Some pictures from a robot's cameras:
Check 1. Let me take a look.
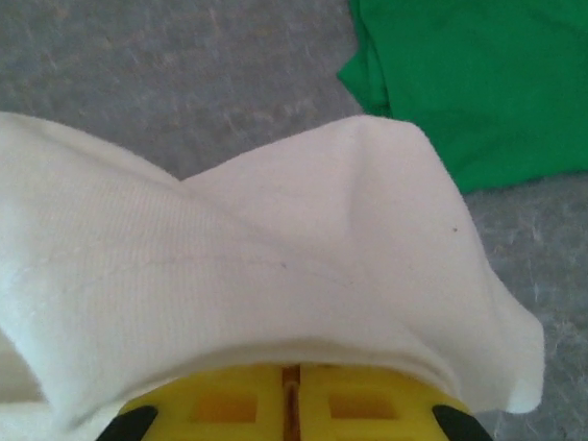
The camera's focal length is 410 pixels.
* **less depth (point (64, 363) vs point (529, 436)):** Point (64, 363).
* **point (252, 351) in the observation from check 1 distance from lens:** 7 centimetres.
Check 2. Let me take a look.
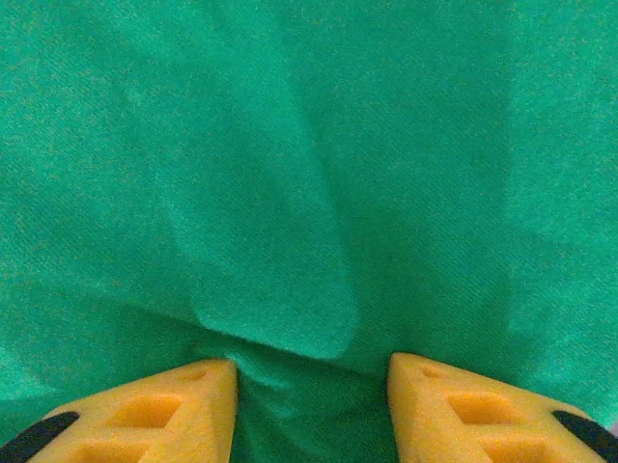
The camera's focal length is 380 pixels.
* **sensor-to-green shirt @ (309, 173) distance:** 8 centimetres.
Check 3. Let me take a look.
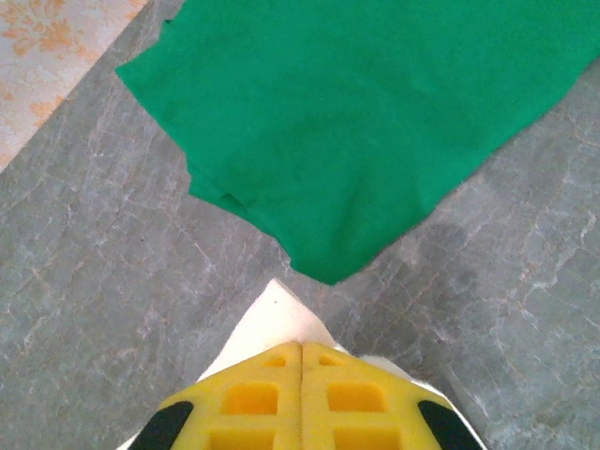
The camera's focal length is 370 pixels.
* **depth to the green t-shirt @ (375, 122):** 20 centimetres.
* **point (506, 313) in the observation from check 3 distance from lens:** 20 centimetres.
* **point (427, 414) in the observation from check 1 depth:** 6 centimetres.
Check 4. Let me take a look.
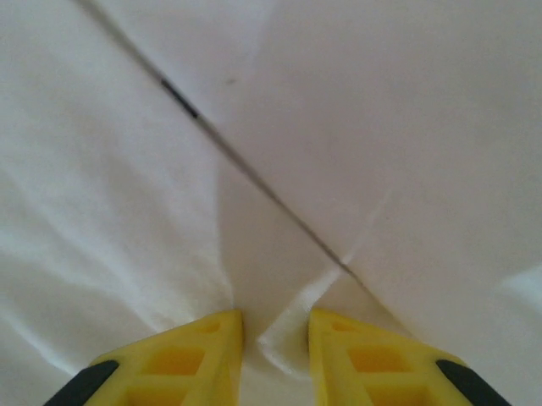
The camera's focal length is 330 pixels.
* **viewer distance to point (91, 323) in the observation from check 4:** 10 centimetres.
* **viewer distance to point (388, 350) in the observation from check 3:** 22 centimetres.
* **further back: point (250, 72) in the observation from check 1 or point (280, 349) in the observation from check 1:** Point (250, 72) in the observation from check 1.
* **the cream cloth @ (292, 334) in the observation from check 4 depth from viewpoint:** 10 centimetres.
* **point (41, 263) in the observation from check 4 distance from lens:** 9 centimetres.
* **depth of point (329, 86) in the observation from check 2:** 8 centimetres.
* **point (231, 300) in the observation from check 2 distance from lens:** 8 centimetres.
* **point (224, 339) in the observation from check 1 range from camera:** 7 centimetres.
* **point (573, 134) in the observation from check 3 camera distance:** 19 centimetres.
